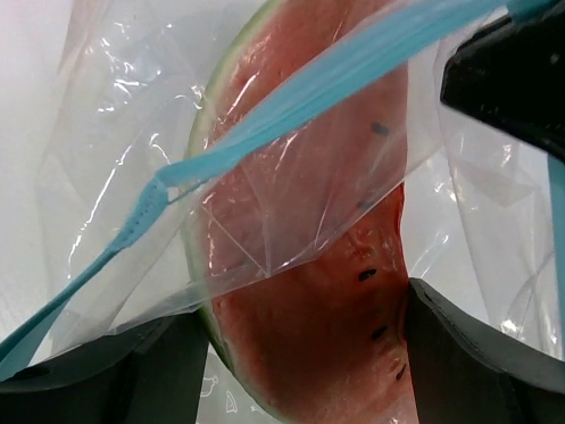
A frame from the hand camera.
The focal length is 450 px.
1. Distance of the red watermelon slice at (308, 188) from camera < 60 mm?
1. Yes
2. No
2
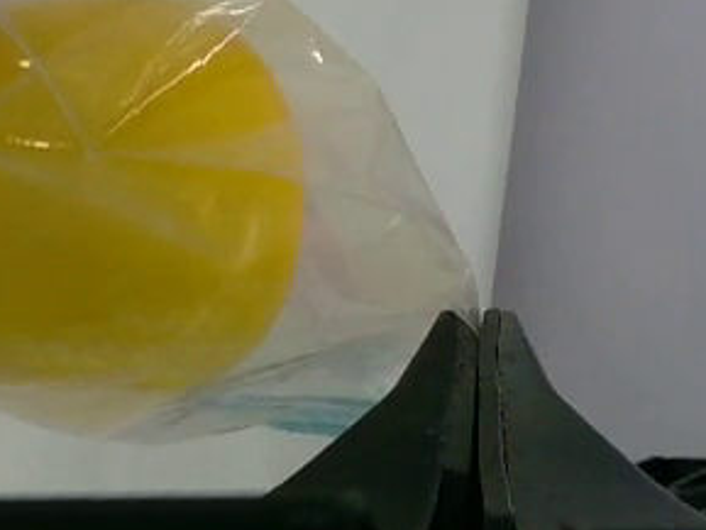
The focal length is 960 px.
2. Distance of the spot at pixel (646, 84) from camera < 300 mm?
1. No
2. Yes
1
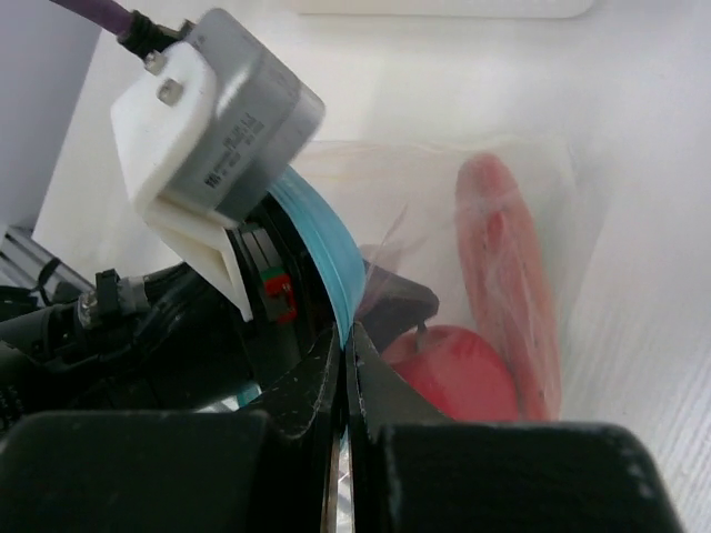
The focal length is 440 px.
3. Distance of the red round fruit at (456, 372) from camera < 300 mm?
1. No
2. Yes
2
